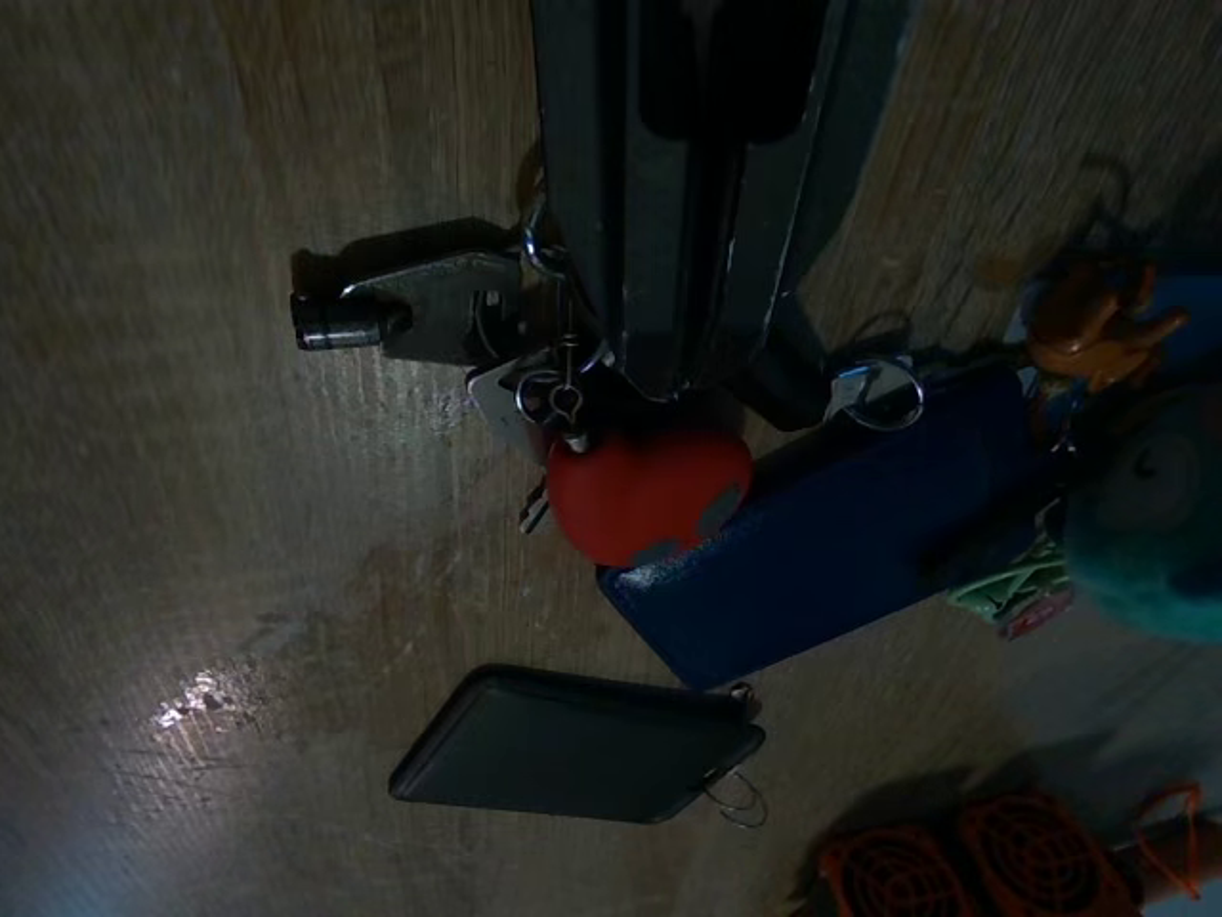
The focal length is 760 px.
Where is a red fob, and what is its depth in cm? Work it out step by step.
Position in the image: (634, 501)
Endpoints: (550, 504), (744, 493)
Size in the image = √((744 - 550)² + (504 - 493)²) = 194 px
Actual size ≈ 4.0 cm
Depth = focal length · actual size / size in the image = 760 · 4.0 / 194 = 15.7 cm
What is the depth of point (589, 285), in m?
0.082
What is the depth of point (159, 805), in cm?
21.2
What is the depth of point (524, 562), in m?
0.178
